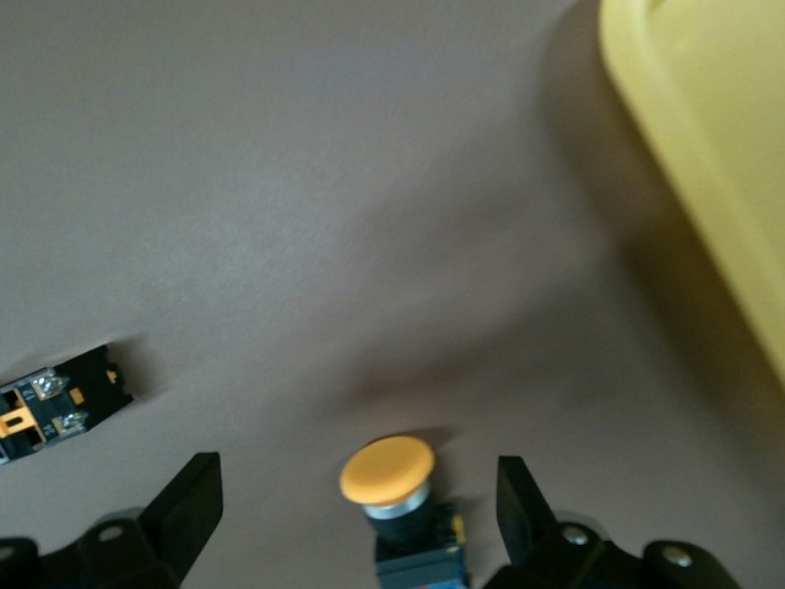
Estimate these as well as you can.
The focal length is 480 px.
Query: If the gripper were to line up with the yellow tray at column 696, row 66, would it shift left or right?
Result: Right.
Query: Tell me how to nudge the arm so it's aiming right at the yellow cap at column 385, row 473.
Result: 0.3 inches right, 0.6 inches down.
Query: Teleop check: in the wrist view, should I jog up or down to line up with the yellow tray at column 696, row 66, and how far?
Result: 5.6 inches up.
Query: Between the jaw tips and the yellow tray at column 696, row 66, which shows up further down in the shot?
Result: The jaw tips.
